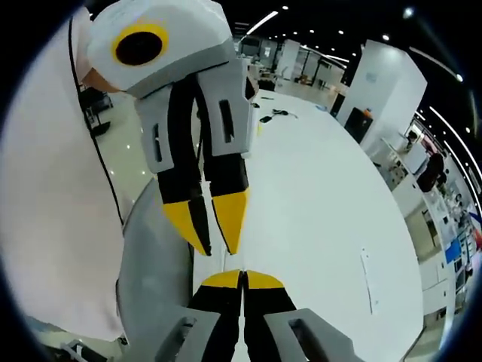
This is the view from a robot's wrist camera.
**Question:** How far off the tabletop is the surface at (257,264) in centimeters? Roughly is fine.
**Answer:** 0 centimetres

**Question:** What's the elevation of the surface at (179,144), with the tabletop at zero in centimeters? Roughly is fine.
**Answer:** 35 centimetres

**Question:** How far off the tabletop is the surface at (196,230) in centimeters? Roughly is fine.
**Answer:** 31 centimetres

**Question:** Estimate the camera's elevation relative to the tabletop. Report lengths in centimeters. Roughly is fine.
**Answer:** 41 centimetres

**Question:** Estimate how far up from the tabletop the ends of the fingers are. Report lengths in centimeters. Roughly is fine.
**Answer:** 28 centimetres

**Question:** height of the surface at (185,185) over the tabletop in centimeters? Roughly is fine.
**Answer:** 33 centimetres

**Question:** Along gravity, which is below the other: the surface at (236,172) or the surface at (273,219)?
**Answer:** the surface at (273,219)

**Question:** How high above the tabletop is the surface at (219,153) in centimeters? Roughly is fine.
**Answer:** 35 centimetres

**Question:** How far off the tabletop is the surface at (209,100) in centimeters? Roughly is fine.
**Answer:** 38 centimetres

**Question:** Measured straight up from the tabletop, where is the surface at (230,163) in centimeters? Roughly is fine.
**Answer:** 35 centimetres

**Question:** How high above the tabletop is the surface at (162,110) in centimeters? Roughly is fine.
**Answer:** 37 centimetres

